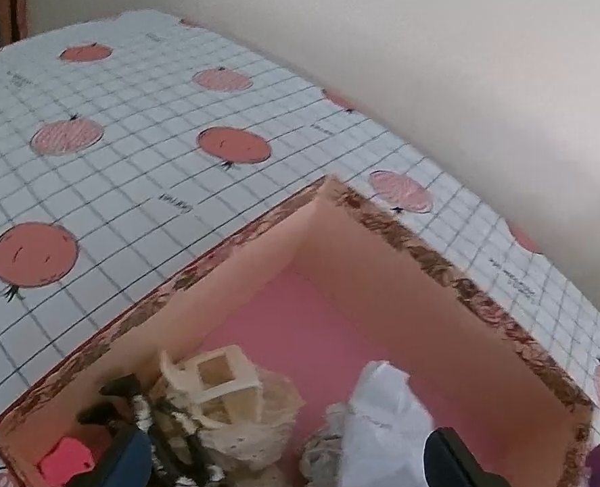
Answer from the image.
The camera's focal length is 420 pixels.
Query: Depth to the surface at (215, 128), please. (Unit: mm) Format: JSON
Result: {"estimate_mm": 415}
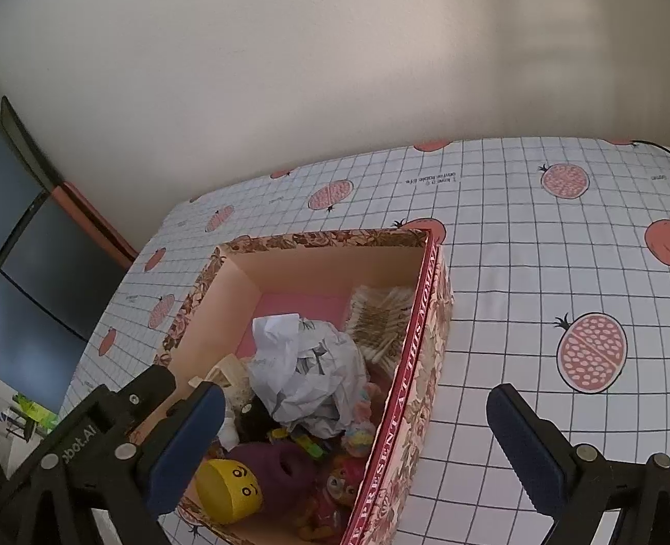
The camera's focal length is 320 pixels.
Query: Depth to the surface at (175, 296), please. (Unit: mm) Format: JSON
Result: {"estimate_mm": 478}
